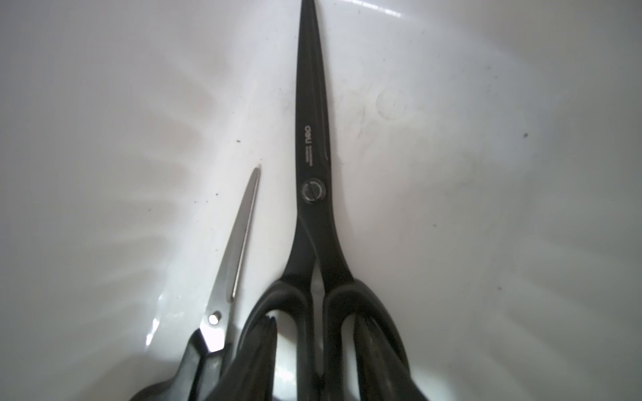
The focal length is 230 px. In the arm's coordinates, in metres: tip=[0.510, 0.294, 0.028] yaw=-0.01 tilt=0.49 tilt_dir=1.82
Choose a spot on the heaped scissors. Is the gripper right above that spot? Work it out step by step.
Heaped scissors: at (348, 298)
Going straight down, the gripper lands at: (317, 327)
Offset right in the picture ≈ 0.013 m
Offset up in the picture ≈ 0.015 m
Picture right, in the arm's axes = (cos(yaw), sin(yaw)) = (cos(-0.01), sin(-0.01)) = (1.000, -0.010)
Picture up, in the arm's axes = (-sin(yaw), cos(yaw)) = (0.010, 1.000)
Move = offset right × picture right + offset up × picture up = 0.013 × (1.000, -0.010) + 0.015 × (0.010, 1.000) = (0.013, 0.015) m
Target = tip + move = (0.510, 0.294) + (0.013, 0.015) = (0.523, 0.309) m
Distance to move = √(0.013² + 0.015²) = 0.01985 m
Lined up (within 0.02 m)? 0.01985 < 0.02, so yes
